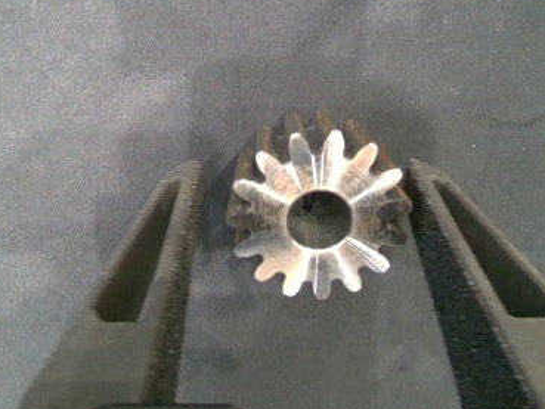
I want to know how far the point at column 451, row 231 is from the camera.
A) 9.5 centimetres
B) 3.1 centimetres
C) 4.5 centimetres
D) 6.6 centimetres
A
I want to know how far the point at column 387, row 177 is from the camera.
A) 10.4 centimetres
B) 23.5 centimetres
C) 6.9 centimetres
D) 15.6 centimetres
A
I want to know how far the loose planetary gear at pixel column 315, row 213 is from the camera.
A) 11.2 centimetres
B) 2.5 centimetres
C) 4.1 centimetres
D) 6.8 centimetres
A
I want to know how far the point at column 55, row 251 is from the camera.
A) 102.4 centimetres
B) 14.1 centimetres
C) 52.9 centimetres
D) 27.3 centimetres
B
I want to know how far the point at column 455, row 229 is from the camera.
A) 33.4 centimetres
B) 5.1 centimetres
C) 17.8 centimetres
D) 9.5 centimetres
D
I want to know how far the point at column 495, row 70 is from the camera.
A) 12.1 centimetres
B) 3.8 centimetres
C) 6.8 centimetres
A
